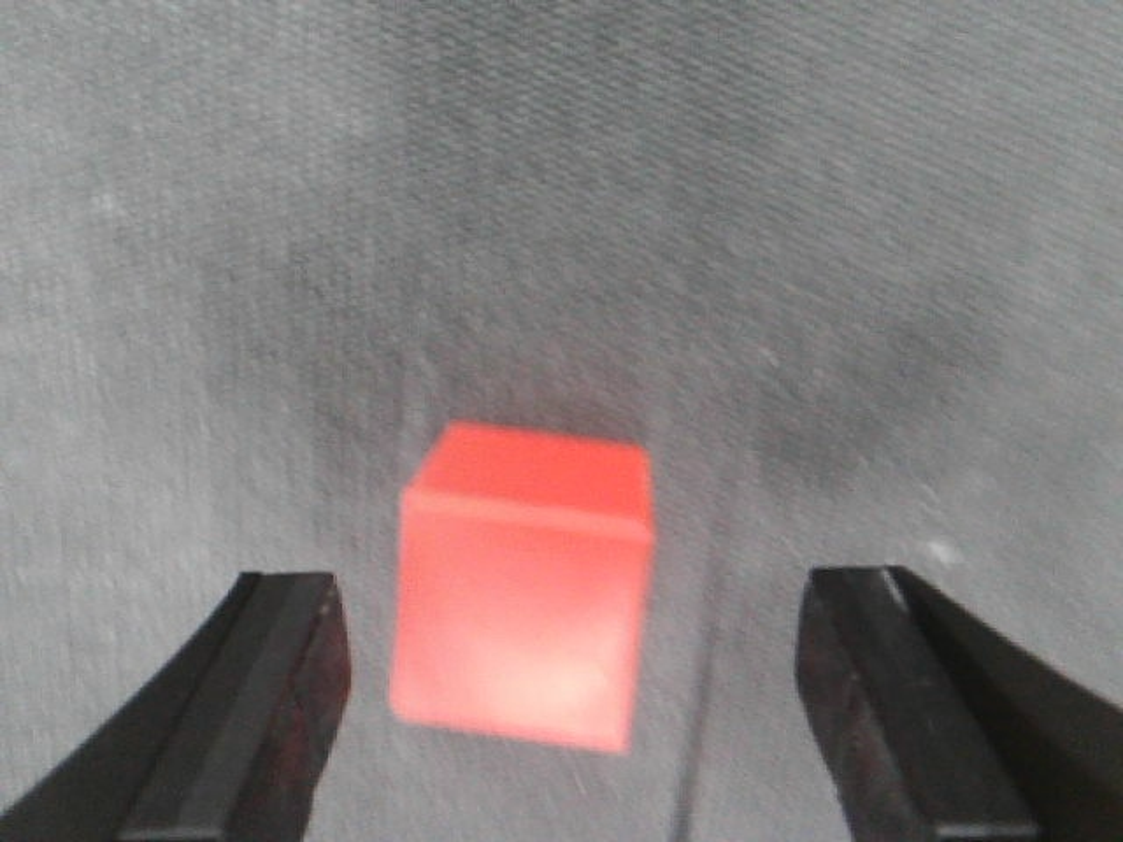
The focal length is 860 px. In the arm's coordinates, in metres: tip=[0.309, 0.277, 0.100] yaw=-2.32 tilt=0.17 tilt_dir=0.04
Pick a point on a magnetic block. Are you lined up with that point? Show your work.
Magnetic block: at (529, 530)
Spot straight below the gripper: (562, 606)
Error right in the image ≈ -0.004 m
Error up in the image ≈ 0.013 m
Image right, in the arm's axes = (cos(yaw), sin(yaw)) = (cos(-2.32), sin(-2.32)) = (-0.681, -0.732)
Image up, in the arm's axes = (-sin(yaw), cos(yaw)) = (0.732, -0.681)
Move = error right · image right + error up · image up = -0.004 · (-0.681, -0.732) + 0.013 · (0.732, -0.681) = (0.012, -0.006) m
New position = tip + move = (0.309, 0.277) + (0.012, -0.006) = (0.321, 0.271) m
Distance to move = √(0.012² + (-0.006)²) = 0.013 m
Lined up (within 0.02 m)? 0.013 < 0.02, so yes
